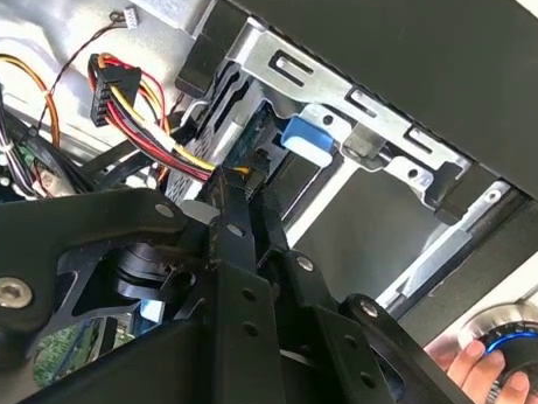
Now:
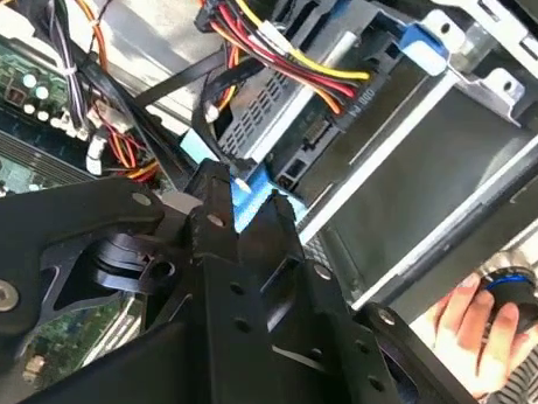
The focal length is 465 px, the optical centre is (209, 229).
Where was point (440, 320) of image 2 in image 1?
hidden
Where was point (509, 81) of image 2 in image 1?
[413, 168]
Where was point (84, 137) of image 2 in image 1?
hidden
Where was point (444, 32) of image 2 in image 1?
[327, 123]
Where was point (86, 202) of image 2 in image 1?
on the gripper
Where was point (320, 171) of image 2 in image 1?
hidden
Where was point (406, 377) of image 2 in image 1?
on the gripper
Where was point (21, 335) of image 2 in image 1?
on the gripper
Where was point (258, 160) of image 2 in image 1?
hidden
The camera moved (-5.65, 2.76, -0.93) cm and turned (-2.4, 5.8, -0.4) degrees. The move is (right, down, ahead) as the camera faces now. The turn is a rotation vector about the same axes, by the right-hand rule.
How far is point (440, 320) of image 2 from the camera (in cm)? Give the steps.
Same point in image 1: hidden, so can't triangulate
Depth ≈ 43.5 cm
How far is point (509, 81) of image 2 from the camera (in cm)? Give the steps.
Same point in image 1: (413, 168)
Lens distortion: small
With the camera's turn undone = (413, 168) rotated by (2.4, -5.8, 0.4) degrees = (361, 152)
Parallax in x = 361 − 509 = -148 px
Pixels from centre = 361 − 209 = 152 px
Depth = (focal length × move right − pixels from centre × move ahead) ÷ parallax = (465 × (-5.65) − 152 × (-0.93)) ÷ (-148) = (-2627.25 − (-141.36)) ÷ (-148) = -2485.89 ÷ (-148) = 16.8 cm
